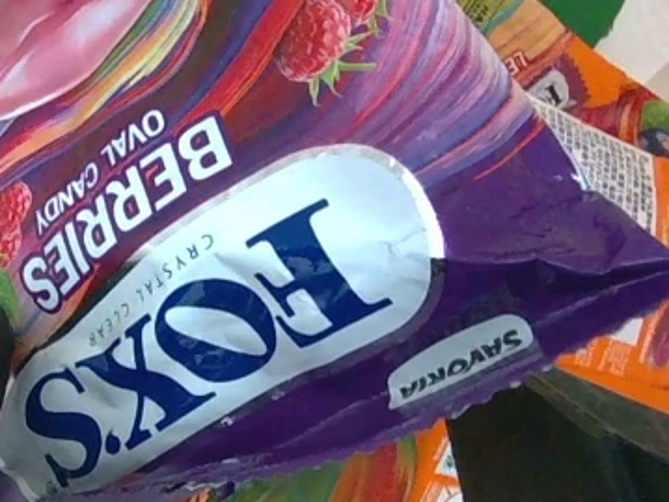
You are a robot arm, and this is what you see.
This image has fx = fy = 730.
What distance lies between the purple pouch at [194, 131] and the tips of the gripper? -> 5.1 cm
